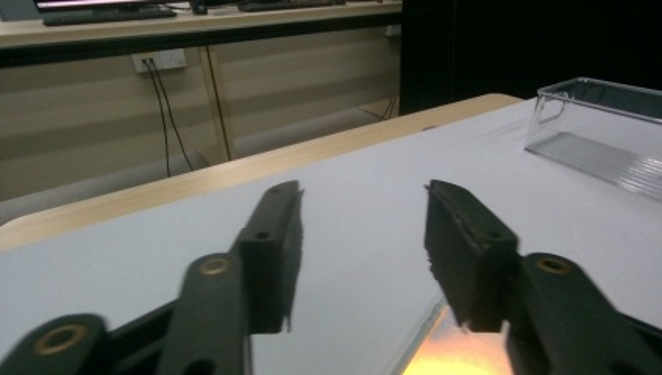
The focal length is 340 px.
The camera sees the point at (406, 130) at a depth of 0.529 metres.
Measured from the camera, the point at (191, 25) is 0.930 metres away.
Comparing the point at (331, 189) and the point at (336, 125), the smaller distance from the camera belongs to the point at (331, 189).
In camera coordinates, the point at (80, 171) has a depth of 1.211 metres.
